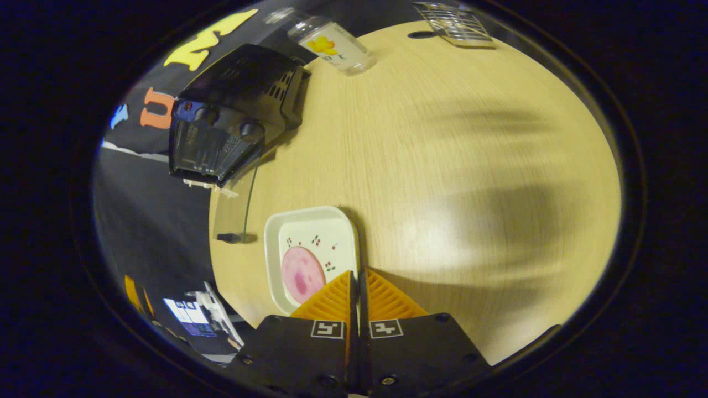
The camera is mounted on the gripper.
between point 399,104 and point 342,135 which is further from camera
A) point 399,104
B) point 342,135
B
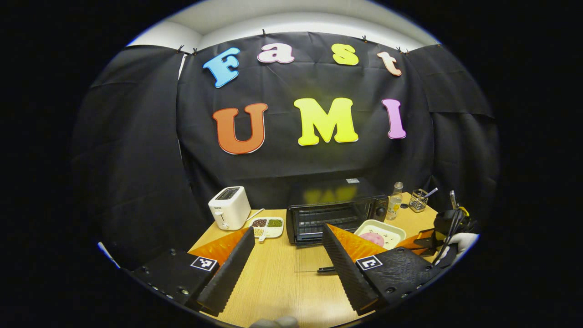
between the oven near 334,214 and point 230,171 which is further from camera
A) the oven near 334,214
B) point 230,171
B
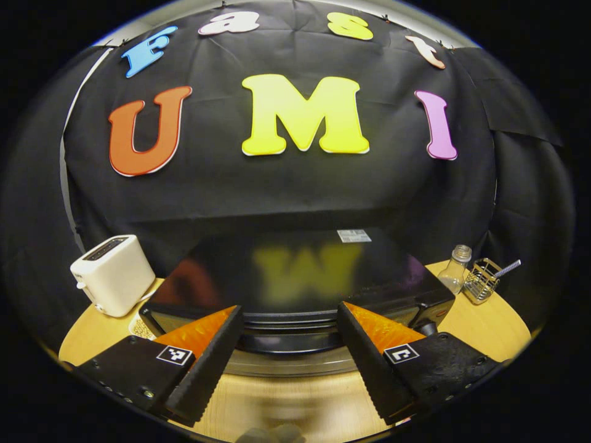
between point 201,142 and point 392,265 which is further from camera
A) point 392,265
B) point 201,142
B
